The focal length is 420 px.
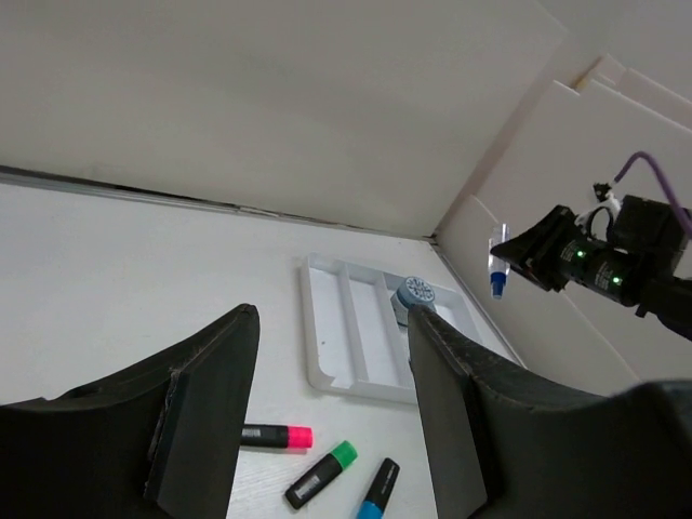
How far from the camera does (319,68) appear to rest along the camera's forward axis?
70.1cm

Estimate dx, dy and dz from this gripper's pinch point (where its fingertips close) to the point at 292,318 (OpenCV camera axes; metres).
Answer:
(-0.083, 0.067, 0.518)

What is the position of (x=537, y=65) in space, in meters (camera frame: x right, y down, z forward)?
(0.402, -0.426, 0.891)

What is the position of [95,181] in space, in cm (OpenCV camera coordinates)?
(-41.1, -13.7, 68.1)

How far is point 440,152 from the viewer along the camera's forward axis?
956 mm

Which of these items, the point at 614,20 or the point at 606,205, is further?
the point at 614,20

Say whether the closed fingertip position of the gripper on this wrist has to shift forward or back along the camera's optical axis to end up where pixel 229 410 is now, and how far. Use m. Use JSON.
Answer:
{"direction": "back", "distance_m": 0.037}

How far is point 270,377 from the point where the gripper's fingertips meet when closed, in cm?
44.8

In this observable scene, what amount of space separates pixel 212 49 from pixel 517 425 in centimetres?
68.8

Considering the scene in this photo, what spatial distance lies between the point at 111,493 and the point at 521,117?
1080mm

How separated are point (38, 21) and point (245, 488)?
60.3cm

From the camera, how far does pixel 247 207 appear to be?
2.752ft

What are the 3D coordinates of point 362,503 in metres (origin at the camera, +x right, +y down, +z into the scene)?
(0.016, 0.277, 0.489)

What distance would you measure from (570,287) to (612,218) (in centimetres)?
36.8

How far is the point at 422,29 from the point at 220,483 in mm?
792

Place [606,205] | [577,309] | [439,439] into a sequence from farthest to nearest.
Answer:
[577,309] → [606,205] → [439,439]

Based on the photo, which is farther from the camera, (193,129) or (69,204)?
(193,129)

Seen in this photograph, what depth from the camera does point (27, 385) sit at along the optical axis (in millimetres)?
420

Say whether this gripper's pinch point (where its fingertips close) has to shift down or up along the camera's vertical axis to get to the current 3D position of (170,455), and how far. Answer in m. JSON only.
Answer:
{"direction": "down", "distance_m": 0.018}

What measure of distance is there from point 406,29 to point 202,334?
0.747 metres

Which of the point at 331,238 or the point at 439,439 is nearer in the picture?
the point at 439,439

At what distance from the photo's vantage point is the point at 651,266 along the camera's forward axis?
45.5 centimetres

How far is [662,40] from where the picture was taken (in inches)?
33.20

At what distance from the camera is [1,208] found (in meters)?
0.559

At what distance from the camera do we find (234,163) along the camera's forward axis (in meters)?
0.761

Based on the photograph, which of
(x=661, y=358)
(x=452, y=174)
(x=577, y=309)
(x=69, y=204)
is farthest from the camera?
(x=452, y=174)

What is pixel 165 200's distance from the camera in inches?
28.60
